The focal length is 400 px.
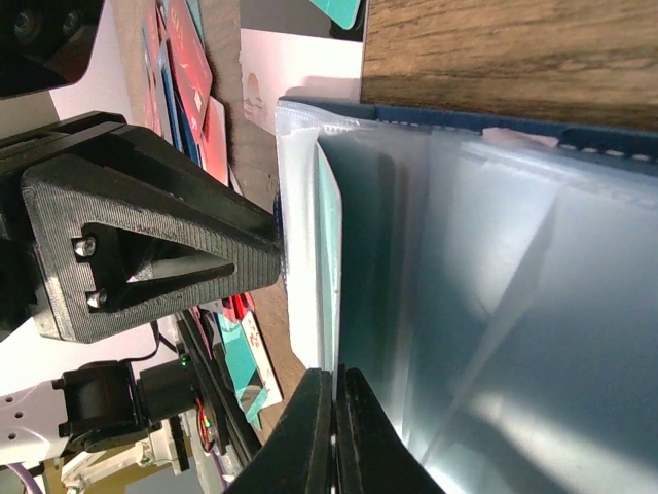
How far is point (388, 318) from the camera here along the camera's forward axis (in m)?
0.11

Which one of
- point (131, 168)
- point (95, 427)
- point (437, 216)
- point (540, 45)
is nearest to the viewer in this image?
point (540, 45)

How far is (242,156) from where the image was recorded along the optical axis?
0.19m

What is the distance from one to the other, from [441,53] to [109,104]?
2.184ft

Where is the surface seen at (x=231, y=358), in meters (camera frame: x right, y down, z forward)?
(-0.072, 0.085, 0.305)

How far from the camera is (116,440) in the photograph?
41.7 cm

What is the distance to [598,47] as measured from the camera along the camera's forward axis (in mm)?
54

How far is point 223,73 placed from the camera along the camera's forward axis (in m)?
0.19

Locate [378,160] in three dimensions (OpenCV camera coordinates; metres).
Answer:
(0.012, -0.021, 0.095)

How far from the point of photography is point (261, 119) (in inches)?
6.32

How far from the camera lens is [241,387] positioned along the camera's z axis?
0.990 feet

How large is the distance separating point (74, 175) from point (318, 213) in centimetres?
7.7

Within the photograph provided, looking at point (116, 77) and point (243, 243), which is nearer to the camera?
point (243, 243)

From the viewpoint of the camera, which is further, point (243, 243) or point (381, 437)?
point (243, 243)

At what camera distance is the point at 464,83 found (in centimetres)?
7.4

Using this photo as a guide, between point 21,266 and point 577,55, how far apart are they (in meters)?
0.16

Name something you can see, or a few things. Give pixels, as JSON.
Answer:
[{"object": "teal card", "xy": [331, 258]}]

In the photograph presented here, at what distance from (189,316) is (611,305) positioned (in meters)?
0.50
